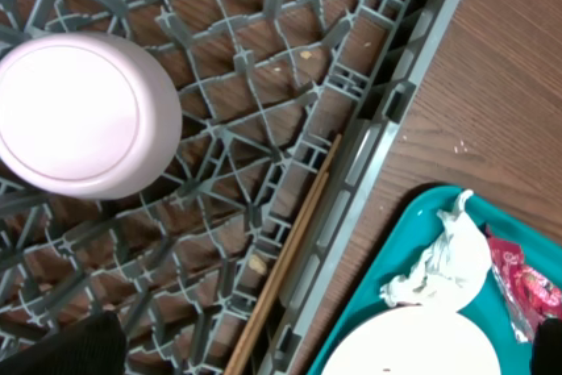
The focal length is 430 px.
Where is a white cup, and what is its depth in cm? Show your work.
Pixel: (82, 99)
Opposite edges: (82, 33), (82, 198)
Apparent size = 198 - 33 = 165 px
Actual size: about 10.2 cm
Depth = focal length * actual size / apparent size = 430 * 10.2 / 165 = 26.6 cm
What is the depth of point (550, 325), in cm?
9.0
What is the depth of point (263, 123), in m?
0.364
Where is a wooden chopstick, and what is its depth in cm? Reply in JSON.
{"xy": [240, 358], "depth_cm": 37.7}
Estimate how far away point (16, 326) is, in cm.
34.7
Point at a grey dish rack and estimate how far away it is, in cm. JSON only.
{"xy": [23, 263], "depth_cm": 33.9}
